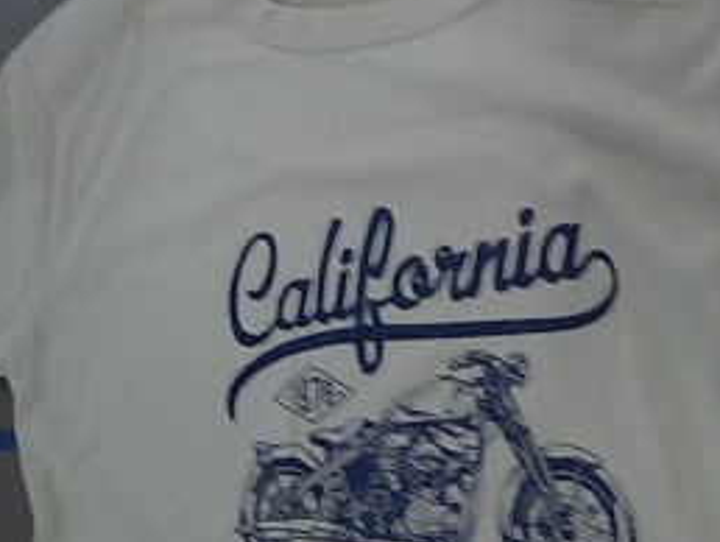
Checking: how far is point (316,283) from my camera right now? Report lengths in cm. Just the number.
52.8
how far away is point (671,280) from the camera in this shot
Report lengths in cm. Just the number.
44.1
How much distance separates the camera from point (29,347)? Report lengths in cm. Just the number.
62.7
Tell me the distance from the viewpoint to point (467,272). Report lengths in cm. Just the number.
48.8
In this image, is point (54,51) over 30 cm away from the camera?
yes
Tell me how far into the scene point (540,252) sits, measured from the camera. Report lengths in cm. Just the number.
47.0
